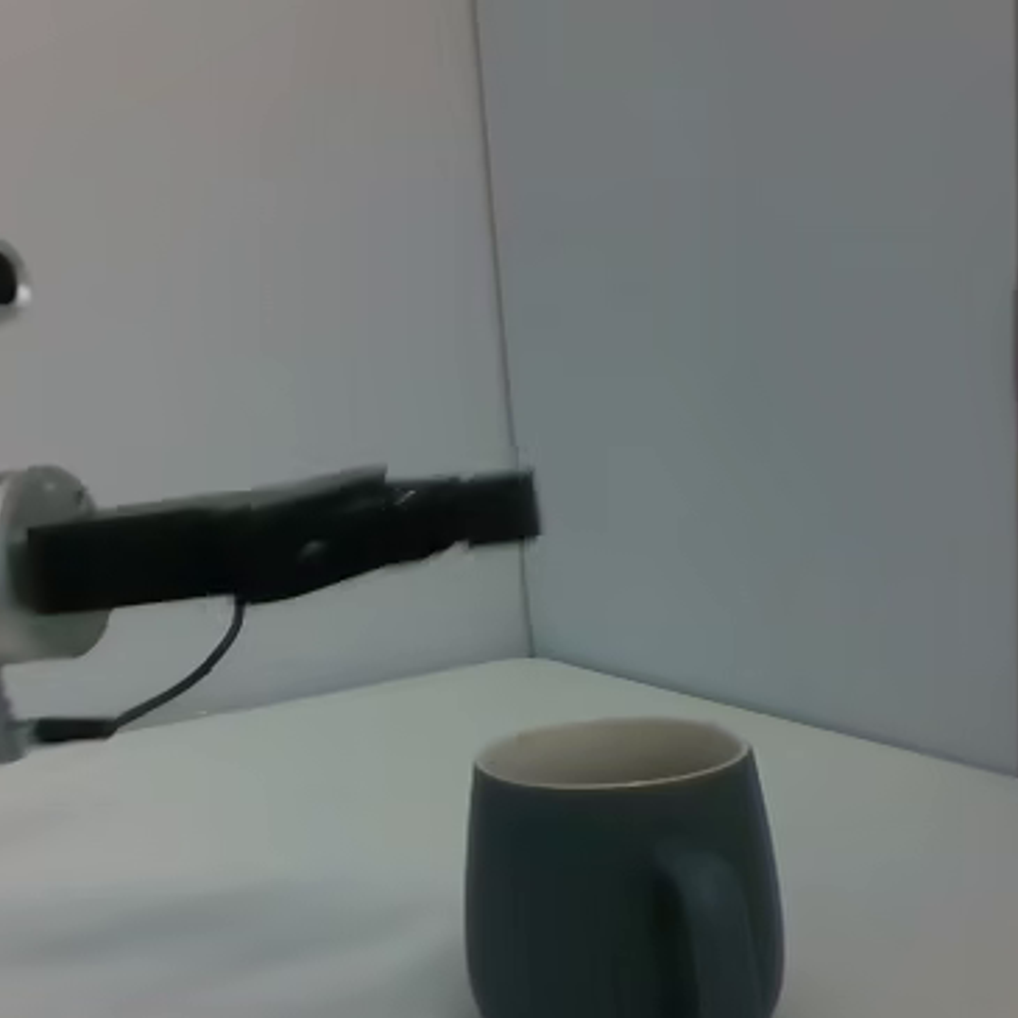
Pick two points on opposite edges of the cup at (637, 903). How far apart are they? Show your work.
Actual size: about 8.9 cm
Opposite edges: (467, 903), (779, 903)
Size in pixels = 779 - 467 = 312 px
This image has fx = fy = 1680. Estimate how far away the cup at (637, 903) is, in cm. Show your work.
Distance from the camera = focal length * actual size / size in pixels = 1680 * 8.9 / 312 = 47.9 cm
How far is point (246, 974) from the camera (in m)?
0.575
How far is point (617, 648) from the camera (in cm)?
97.6
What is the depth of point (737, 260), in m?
0.818
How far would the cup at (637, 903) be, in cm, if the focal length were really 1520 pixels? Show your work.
Distance from the camera = focal length * actual size / size in pixels = 1520 * 8.9 / 312 = 43.4 cm
